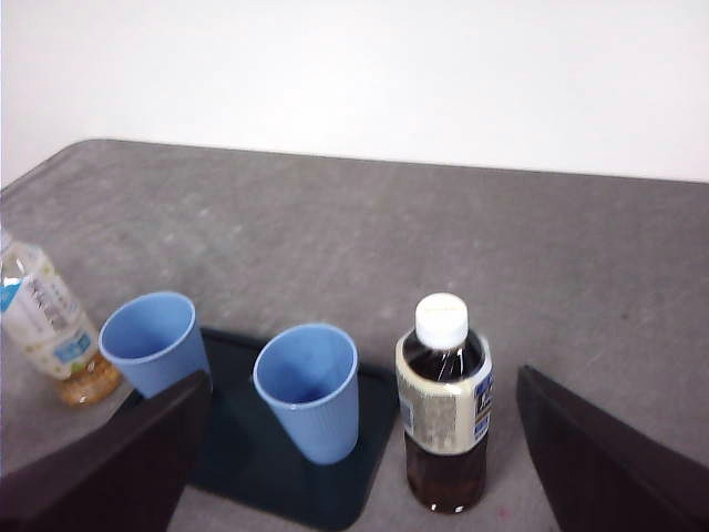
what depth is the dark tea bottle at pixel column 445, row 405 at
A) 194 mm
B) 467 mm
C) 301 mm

C

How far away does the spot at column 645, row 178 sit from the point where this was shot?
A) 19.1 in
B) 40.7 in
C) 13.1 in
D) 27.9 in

D

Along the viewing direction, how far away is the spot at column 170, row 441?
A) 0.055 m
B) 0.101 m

B

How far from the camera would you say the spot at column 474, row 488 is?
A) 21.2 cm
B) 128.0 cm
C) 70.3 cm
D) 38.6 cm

D

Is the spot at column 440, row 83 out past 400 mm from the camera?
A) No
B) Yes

B

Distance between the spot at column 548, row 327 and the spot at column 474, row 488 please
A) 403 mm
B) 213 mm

B

